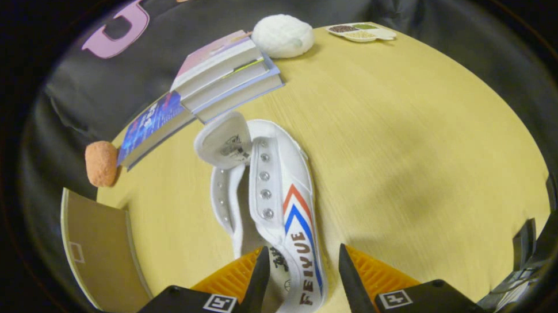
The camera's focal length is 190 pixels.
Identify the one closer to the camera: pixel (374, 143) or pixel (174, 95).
pixel (374, 143)
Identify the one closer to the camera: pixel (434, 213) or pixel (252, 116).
pixel (434, 213)
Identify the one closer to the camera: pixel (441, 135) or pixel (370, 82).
pixel (441, 135)
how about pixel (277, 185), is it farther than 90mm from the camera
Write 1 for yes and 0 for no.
1
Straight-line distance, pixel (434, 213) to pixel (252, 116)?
293mm
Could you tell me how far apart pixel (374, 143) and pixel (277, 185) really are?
133mm
